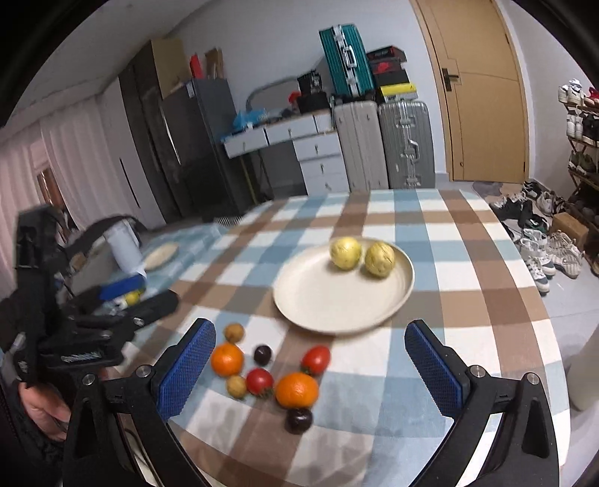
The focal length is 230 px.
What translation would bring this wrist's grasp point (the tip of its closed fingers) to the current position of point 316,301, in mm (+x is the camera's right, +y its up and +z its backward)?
(8, -23, -190)

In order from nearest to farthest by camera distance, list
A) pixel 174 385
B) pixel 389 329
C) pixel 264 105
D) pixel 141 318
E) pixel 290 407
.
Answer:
1. pixel 174 385
2. pixel 141 318
3. pixel 290 407
4. pixel 389 329
5. pixel 264 105

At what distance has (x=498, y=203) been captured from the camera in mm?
1197

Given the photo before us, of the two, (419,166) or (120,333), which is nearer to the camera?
(120,333)

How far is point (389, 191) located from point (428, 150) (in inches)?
42.06

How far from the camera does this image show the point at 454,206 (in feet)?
1.508

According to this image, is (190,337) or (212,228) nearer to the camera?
(190,337)

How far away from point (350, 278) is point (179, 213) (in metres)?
2.769

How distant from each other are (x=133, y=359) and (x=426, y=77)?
2.403 meters

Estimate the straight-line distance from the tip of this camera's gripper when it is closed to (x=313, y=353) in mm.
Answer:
115

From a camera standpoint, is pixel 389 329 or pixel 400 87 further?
pixel 400 87

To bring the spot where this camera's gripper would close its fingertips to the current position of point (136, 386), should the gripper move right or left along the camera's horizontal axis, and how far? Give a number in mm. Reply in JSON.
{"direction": "left", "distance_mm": 61}

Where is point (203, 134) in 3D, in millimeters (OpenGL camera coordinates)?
(-958, 1111, -1675)

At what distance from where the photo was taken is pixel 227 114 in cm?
182.6

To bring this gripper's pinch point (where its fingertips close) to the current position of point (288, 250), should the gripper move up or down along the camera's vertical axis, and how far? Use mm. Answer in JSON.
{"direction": "up", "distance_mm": 55}

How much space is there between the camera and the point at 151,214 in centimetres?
262.3

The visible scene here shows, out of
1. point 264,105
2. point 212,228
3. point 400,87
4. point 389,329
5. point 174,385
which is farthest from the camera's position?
point 264,105

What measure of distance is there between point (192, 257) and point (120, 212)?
9.027 ft

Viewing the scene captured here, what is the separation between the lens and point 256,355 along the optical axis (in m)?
0.245

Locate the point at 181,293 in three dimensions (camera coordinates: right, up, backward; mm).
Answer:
(-273, -72, -426)

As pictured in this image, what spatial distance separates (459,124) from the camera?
1476mm

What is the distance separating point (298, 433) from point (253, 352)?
0.361 feet

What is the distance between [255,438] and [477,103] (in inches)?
96.74

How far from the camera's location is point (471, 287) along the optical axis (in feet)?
0.867

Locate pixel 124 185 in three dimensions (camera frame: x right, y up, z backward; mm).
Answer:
(-2626, 1027, -2316)

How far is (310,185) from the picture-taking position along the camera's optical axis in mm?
1790

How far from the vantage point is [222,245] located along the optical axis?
0.568 metres
